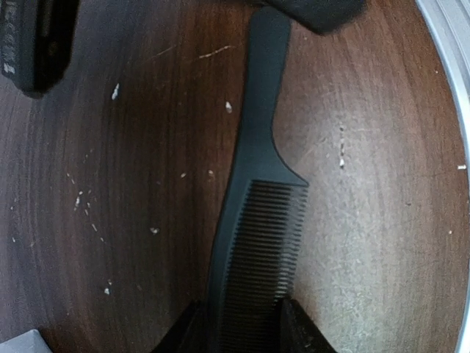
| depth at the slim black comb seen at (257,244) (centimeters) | 10 |
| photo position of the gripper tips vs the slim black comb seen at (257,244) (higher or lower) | lower |
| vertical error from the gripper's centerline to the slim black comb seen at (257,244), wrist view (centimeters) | up by 2 |
